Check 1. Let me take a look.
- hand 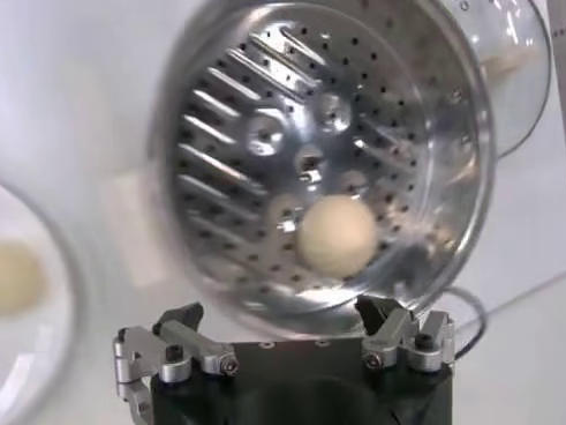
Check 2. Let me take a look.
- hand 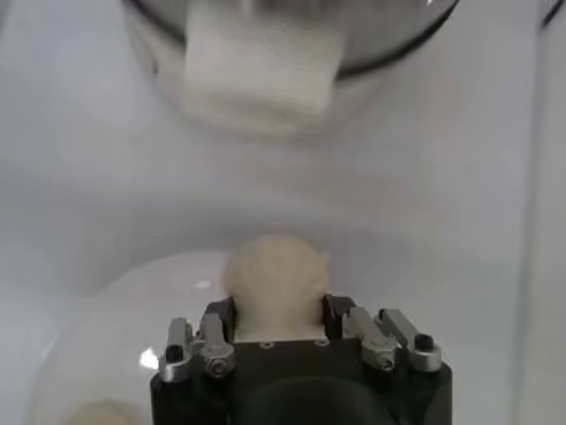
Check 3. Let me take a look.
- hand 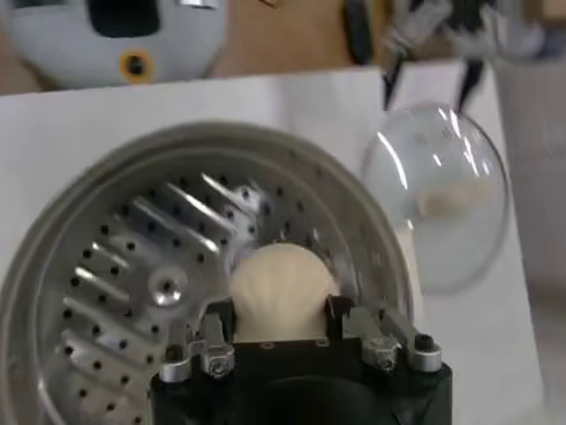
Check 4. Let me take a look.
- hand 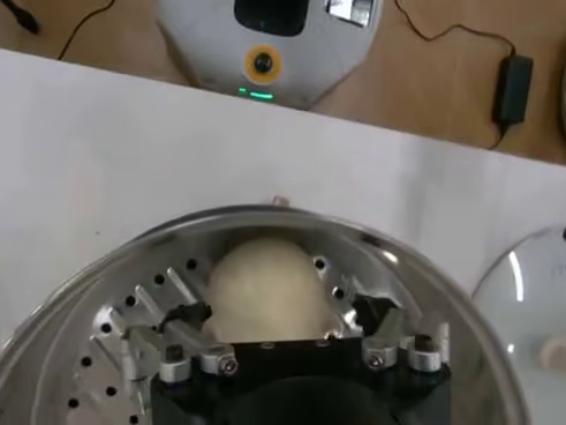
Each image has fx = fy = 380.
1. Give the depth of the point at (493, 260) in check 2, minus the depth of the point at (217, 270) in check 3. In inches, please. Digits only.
4.4
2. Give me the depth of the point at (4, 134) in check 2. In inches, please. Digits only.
13.6
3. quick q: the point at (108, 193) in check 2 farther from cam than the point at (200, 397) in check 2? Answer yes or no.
Yes
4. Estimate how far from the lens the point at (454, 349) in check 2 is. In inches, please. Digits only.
16.2
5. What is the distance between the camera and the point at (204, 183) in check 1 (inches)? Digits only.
12.8
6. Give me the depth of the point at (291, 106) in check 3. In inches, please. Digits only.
20.5
